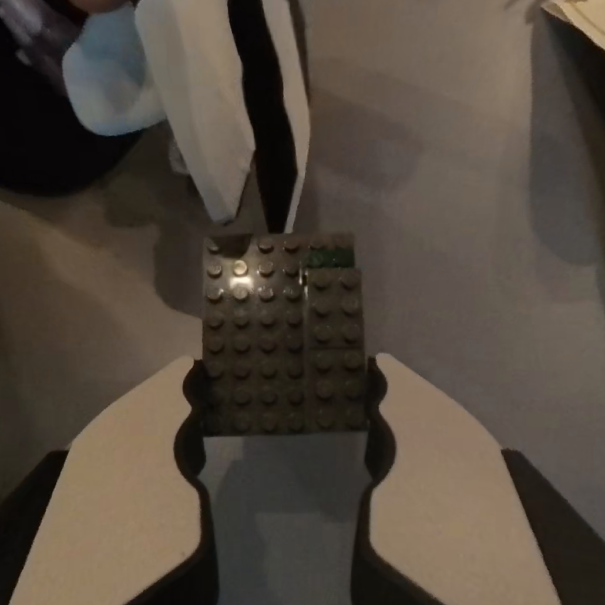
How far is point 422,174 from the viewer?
0.892ft

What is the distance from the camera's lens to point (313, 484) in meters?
0.198

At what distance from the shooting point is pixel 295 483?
19.8 cm

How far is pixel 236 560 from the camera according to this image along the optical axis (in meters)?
0.182

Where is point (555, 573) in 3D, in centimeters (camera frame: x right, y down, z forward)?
(3.7, 4.0, 6.4)

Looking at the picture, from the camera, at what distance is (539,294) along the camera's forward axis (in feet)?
0.813

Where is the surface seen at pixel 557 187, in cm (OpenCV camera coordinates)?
(13.6, -5.8, 27.6)

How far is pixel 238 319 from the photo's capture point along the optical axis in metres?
0.146

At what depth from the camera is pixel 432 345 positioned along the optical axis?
23.1 cm

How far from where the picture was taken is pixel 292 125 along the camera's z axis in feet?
0.572

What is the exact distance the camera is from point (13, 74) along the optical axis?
251 millimetres

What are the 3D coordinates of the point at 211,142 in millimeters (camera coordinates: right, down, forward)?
(-25, -41, 137)
